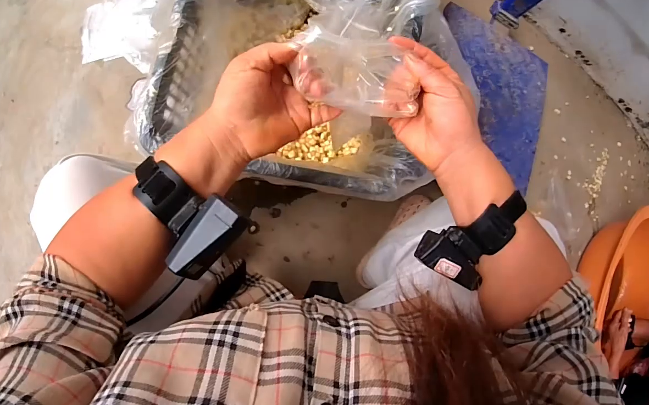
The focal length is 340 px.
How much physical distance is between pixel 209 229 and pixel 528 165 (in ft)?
2.307

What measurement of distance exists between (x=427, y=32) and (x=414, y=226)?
37.3 cm

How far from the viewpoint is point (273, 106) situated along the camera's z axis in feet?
0.914

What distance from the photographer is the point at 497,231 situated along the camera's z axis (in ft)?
0.837

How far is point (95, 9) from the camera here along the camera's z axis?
0.597 metres

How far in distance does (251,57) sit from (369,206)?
0.505 meters

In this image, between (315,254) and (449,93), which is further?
(315,254)

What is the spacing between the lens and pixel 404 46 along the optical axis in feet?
0.900

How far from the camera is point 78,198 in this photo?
244 mm

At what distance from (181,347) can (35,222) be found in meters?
0.251

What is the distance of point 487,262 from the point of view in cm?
27.5

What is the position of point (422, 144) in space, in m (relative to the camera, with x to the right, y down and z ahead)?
(0.088, -0.052, 0.289)

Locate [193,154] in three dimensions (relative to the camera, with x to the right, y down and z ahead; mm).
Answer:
(-101, -38, 244)

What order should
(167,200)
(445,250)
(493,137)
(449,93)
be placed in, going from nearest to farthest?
(167,200), (449,93), (445,250), (493,137)

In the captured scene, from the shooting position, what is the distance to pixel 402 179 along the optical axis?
42.8 centimetres

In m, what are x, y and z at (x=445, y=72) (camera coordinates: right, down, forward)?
(0.112, -0.117, 0.275)

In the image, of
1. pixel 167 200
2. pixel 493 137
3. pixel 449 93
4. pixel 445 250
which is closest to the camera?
pixel 167 200

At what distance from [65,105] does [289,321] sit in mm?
785

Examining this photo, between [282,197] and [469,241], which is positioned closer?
[469,241]

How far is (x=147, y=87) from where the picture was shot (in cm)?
38.3

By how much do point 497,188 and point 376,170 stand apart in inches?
7.73

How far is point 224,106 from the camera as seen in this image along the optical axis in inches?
9.79
